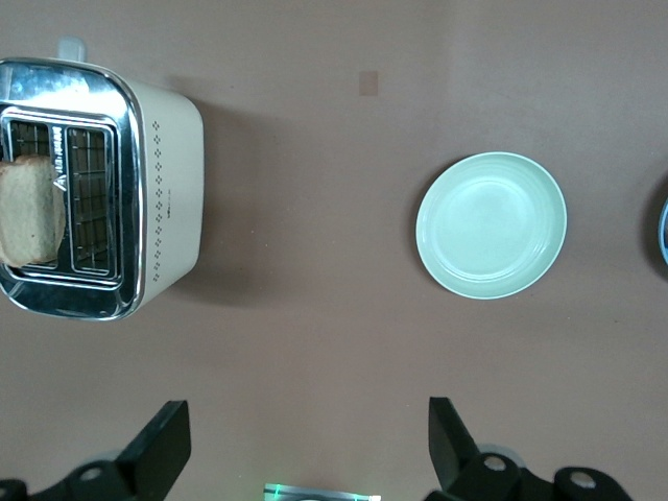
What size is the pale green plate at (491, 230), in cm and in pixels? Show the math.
Actual span ≈ 19.8 cm
Edges: (416, 225), (566, 225)
Span in the image = 566 - 416 = 150 px
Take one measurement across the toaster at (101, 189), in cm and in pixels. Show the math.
Actual span ≈ 24.2 cm
Edges: (101, 68), (101, 319)
Span in the image = 319 - 68 = 251 px
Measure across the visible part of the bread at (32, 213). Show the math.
Actual span ≈ 10.1 cm
Edges: (32, 156), (32, 262)
Span in the image = 262 - 156 = 106 px
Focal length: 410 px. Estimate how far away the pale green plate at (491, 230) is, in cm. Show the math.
Depth = focal length * actual span / span in the image = 410 * 19.8 / 150 = 54.1 cm
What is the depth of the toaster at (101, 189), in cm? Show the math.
Depth = focal length * actual span / span in the image = 410 * 24.2 / 251 = 39.5 cm
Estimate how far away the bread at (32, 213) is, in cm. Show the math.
Depth = focal length * actual span / span in the image = 410 * 10.1 / 106 = 39.1 cm
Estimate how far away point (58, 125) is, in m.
0.364
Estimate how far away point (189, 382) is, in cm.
63.5
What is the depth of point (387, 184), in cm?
54.7
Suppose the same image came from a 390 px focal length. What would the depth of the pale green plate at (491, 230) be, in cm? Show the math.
Depth = focal length * actual span / span in the image = 390 * 19.8 / 150 = 51.5 cm
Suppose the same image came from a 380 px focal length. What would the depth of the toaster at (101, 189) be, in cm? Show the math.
Depth = focal length * actual span / span in the image = 380 * 24.2 / 251 = 36.6 cm
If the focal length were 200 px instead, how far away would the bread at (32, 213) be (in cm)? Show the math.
Depth = focal length * actual span / span in the image = 200 * 10.1 / 106 = 19.1 cm
